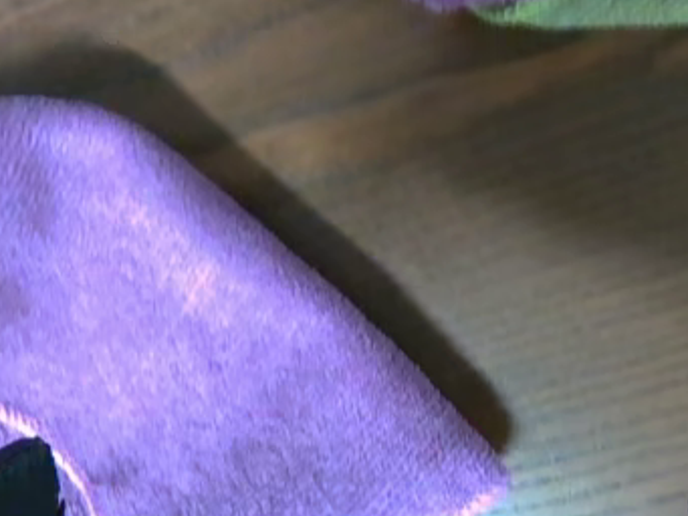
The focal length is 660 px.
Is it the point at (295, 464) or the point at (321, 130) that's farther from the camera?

The point at (321, 130).

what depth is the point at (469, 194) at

Roughly 17.1 centimeters.

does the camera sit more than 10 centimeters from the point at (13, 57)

Yes.

